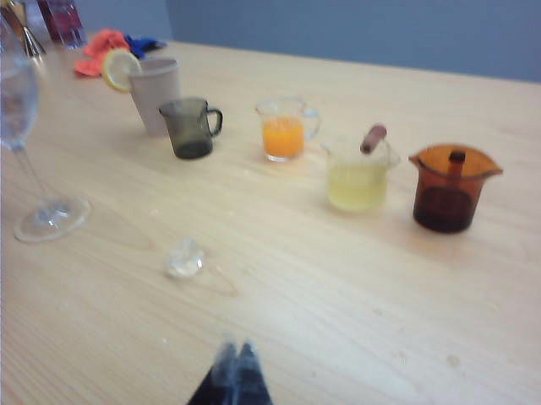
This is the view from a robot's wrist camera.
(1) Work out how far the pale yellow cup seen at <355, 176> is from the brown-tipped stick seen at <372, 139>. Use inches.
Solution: They're about 2.4 inches apart.
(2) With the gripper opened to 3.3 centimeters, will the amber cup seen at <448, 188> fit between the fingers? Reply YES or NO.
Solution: NO
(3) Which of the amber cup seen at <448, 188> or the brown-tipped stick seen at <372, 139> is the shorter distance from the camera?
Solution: I'd say the amber cup.
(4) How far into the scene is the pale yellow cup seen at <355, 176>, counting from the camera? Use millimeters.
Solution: It's roughly 361 millimeters from the lens.
